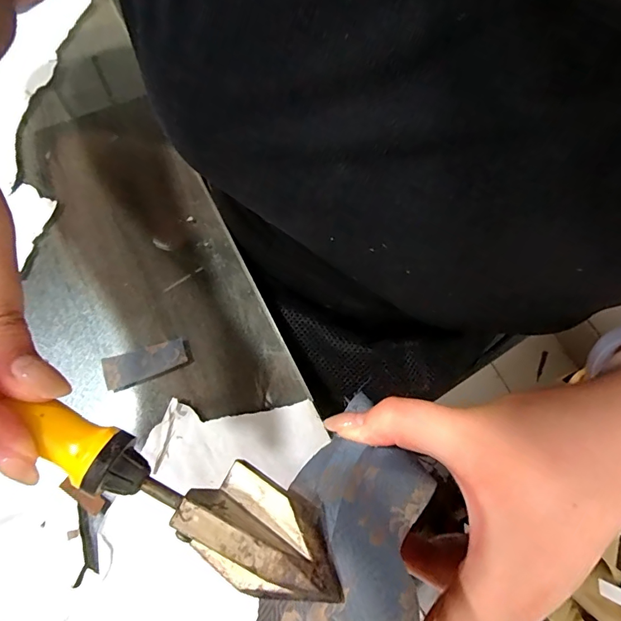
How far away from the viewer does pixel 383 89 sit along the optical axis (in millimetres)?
174

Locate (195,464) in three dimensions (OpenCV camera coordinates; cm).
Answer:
(-7.9, 10.5, 28.9)

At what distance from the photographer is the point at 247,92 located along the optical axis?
199 millimetres

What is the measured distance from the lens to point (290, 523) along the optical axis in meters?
0.146

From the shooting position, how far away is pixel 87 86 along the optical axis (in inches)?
16.19

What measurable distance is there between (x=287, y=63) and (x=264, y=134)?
0.034 meters

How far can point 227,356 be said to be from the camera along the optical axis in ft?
1.057

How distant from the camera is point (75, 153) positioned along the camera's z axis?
15.06 inches

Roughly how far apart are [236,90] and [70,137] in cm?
27.0

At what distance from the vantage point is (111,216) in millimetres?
360

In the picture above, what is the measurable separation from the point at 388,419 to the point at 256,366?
0.153m

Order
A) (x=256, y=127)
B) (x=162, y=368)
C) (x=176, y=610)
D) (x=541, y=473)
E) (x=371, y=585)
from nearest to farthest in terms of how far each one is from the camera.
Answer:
(x=371, y=585) < (x=541, y=473) < (x=256, y=127) < (x=176, y=610) < (x=162, y=368)

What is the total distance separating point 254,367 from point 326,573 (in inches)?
7.49

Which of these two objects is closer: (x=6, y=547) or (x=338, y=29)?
(x=338, y=29)

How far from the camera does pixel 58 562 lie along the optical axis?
26.5 cm

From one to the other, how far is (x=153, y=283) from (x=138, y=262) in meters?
0.025

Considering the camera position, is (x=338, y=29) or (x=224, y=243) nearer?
(x=338, y=29)

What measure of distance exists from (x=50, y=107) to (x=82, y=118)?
0.109ft

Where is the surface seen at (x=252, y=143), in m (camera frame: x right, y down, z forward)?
(-0.029, -0.084, 0.213)

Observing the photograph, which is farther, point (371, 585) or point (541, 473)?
point (541, 473)

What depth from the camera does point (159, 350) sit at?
12.44 inches

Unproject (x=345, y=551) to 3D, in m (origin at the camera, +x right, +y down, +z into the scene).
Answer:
(0.012, 0.084, 0.147)

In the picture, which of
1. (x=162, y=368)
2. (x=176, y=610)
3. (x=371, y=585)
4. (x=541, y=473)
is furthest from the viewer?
(x=162, y=368)
